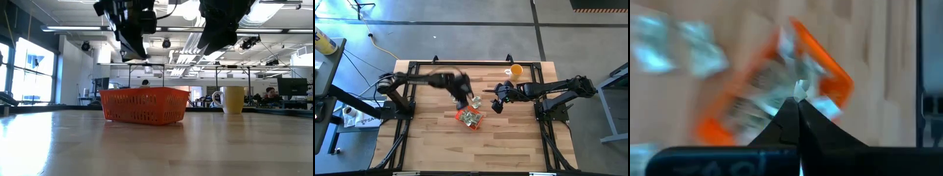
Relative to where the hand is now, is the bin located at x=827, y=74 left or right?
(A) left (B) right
(B) right
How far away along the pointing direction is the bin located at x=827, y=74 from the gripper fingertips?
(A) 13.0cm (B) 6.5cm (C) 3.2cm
(A) 13.0cm
